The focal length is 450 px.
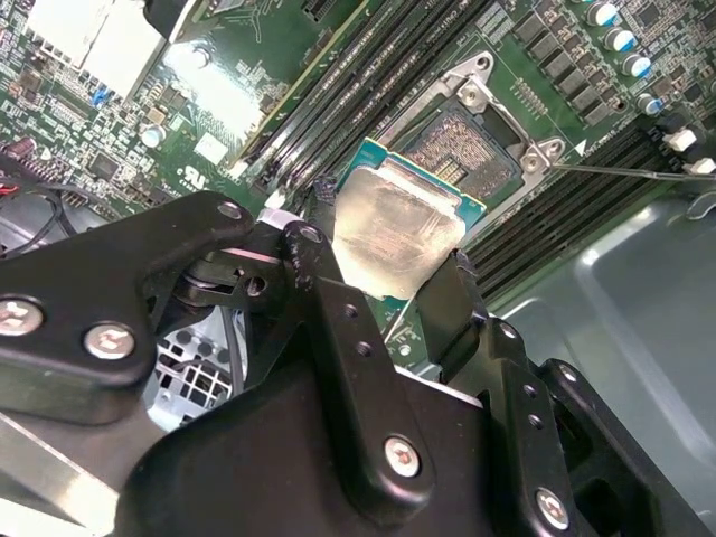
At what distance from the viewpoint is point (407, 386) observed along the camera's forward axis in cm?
8.7

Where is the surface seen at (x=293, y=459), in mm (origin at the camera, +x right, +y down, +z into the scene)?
(-9, 27, 61)

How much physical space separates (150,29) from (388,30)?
0.10m

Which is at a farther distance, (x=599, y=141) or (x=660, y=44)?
(x=599, y=141)

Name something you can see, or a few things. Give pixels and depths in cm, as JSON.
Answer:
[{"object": "single cpu", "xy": [397, 229], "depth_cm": 14.3}]

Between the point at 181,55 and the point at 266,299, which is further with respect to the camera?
the point at 181,55

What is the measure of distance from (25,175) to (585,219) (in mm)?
290

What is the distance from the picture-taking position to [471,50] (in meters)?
0.19

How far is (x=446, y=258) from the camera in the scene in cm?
15.0

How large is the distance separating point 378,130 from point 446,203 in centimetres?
8.5

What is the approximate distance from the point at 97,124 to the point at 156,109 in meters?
0.03

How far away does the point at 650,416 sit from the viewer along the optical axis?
17.5cm

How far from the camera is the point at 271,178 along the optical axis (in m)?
0.22

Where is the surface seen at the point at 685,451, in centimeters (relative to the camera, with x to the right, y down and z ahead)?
(11.9, 6.7, 15.9)

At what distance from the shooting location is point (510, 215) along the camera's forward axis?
235mm

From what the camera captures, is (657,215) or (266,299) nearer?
(266,299)

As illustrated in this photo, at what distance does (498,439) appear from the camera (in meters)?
0.08

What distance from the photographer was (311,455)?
6.3 centimetres
